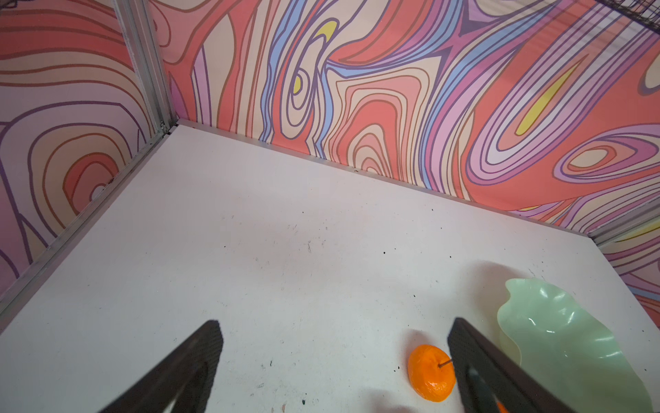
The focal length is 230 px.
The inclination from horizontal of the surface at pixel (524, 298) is 50 deg.
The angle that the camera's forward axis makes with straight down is 42 deg.
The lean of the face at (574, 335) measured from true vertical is 36 deg.
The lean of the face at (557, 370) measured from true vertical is 88 deg.
